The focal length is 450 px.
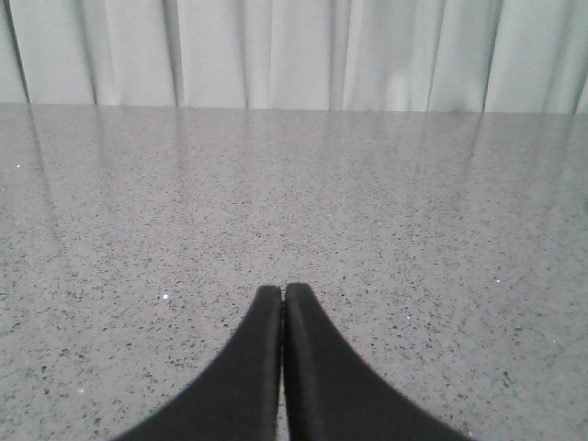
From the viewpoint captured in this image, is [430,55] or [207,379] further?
[430,55]

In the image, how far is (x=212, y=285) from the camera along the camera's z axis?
301 mm

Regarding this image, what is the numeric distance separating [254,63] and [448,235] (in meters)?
0.47

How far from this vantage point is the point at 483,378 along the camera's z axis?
23.3cm

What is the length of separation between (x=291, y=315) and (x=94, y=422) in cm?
16.1

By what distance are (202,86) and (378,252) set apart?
1.599 feet

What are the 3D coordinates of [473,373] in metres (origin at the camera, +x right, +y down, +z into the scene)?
(0.099, 0.089, 0.236)

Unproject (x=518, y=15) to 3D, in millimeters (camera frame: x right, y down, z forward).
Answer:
(351, -275, 678)

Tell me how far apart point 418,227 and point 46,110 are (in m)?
0.60

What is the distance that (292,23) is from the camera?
2.236 feet

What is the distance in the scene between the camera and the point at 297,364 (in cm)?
7.9

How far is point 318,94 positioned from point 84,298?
536mm

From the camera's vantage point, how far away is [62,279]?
30.5 centimetres

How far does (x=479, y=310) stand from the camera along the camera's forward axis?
281mm

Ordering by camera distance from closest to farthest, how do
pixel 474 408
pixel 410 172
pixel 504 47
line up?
pixel 474 408 < pixel 410 172 < pixel 504 47

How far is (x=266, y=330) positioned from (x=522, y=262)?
302 mm

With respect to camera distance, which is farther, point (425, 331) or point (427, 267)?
point (427, 267)

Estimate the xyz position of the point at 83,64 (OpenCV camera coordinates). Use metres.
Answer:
(-0.310, -0.212, 0.717)

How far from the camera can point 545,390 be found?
226 millimetres

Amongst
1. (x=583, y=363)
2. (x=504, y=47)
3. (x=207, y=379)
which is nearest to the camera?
(x=207, y=379)

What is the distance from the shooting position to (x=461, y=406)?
218 millimetres

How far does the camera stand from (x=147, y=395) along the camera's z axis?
22.1cm

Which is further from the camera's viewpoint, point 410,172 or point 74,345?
point 410,172
